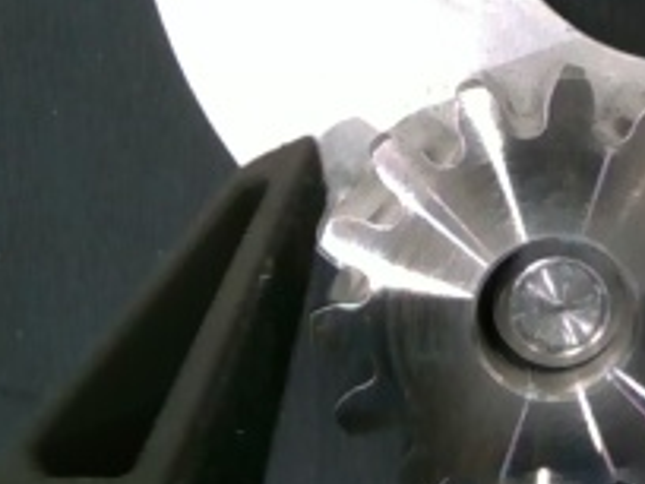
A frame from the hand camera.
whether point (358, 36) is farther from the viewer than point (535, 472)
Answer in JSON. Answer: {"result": true}
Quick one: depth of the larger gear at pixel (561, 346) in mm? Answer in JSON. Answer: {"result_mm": 104}
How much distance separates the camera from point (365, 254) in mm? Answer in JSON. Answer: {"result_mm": 109}
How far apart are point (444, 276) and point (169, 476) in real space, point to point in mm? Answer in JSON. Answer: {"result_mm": 36}
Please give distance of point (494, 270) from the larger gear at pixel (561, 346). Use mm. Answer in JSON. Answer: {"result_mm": 11}
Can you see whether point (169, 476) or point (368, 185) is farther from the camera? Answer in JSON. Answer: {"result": "point (368, 185)"}
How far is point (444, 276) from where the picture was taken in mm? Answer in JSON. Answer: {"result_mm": 106}
